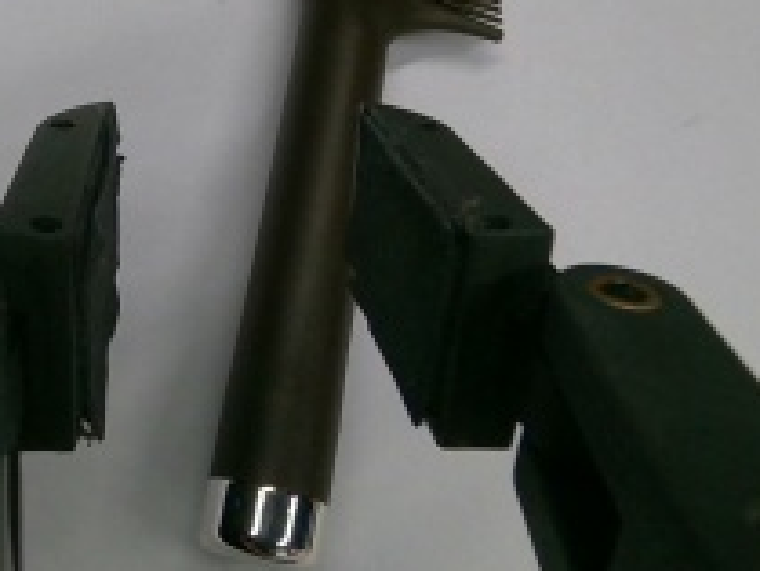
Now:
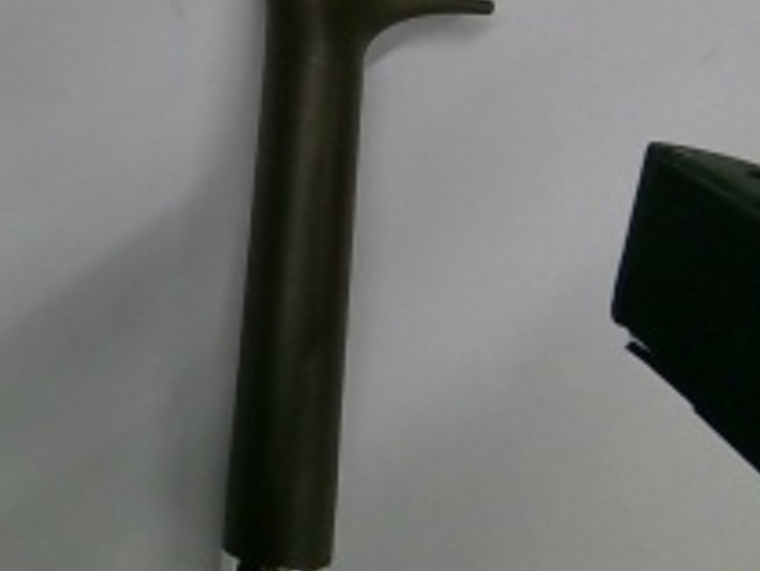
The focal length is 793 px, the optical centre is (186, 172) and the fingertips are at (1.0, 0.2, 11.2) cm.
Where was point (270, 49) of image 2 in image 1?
[306, 34]
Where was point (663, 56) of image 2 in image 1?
[649, 113]
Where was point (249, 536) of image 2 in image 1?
[240, 458]
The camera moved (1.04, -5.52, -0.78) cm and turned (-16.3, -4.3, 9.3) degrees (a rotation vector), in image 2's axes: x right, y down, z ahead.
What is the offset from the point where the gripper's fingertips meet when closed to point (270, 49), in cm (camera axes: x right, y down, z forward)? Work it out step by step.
In image 1: (306, 34)
Lens distortion: small
With the camera's turn undone = (306, 34) rotated by (16.3, 4.3, -9.3) degrees = (337, -247)
Disparity in y = -247 − 49 = -296 px
Pixels from centre = -247 − 172 = -419 px
Depth = (focal length × move down − pixels from centre × move ahead) / disparity = (793 × (-5.52) − (-419) × (-0.78)) / (-296) = (-4377.36 − 326.82) / (-296) = -4704.18 / (-296) = 15.9 cm
Right of the camera = (x − centre x) × depth / focal length = (270 − 186) × 15.9 / 793 = 1.7 cm
Down from the camera = (y − centre y) × depth / focal length = (49 − 172) × 15.9 / 793 = -2.5 cm
From the fingertips = (right, down, depth) − fingertips = (1.7, -2.5, 15.9) − (1.0, 0.2, 11.2) = (0.7, -2.7, 4.7) cm
Between the fingers? no
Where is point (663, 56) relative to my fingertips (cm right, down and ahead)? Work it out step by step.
In image 1: (649, 113)
Lens distortion: small
With the camera's turn undone = (649, 113) rotated by (16.3, 4.3, -9.3) degrees = (738, -227)
Disparity in y = -227 − 56 = -283 px
Pixels from centre = -227 − 172 = -399 px
Depth = (focal length × move down − pixels from centre × move ahead) / disparity = (793 × (-5.52) − (-399) × (-0.78)) / (-283) = (-4377.36 − 311.22) / (-283) = -4688.58 / (-283) = 16.6 cm
Right of the camera = (x − centre x) × depth / focal length = (663 − 186) × 16.6 / 793 = 10.0 cm
Down from the camera = (y − centre y) × depth / focal length = (56 − 172) × 16.6 / 793 = -2.4 cm
From the fingertips = (right, down, depth) − fingertips = (10.0, -2.4, 16.6) − (1.0, 0.2, 11.2) = (9.0, -2.6, 5.4) cm
Between the fingers? no
